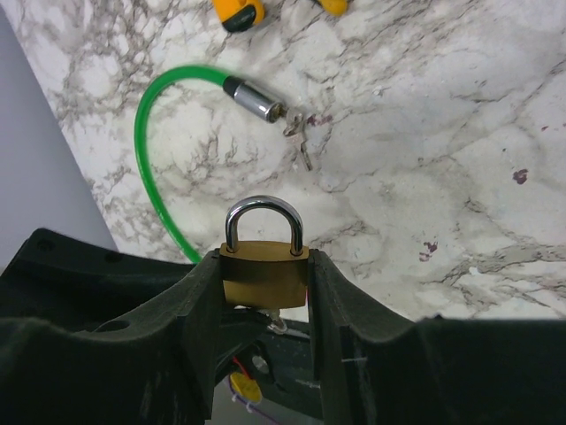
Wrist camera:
point <215, 153> distance to camera - 372 mm
depth of point <295, 14> - 255 mm
range point <402, 296> to point <340, 137> - 144 mm
point-to-point distance point <455, 405>–point <215, 153> - 364 mm
d_depth(point <402, 296>, point <505, 119>) - 95 mm
point <340, 137> distance to camera - 272 mm
camera-to-point <42, 36> distance - 507 mm
